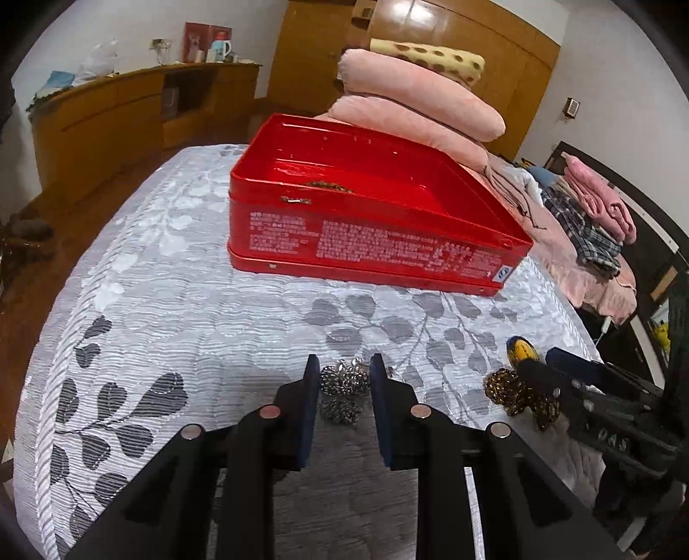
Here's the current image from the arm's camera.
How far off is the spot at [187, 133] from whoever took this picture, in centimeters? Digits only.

139.1

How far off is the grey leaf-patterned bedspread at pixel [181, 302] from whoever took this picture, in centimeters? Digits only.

14.2

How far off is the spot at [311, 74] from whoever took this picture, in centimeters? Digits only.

265.1

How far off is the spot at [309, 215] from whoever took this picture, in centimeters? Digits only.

14.8

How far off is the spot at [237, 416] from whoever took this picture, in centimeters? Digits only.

11.0

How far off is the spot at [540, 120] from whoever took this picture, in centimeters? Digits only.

203.5

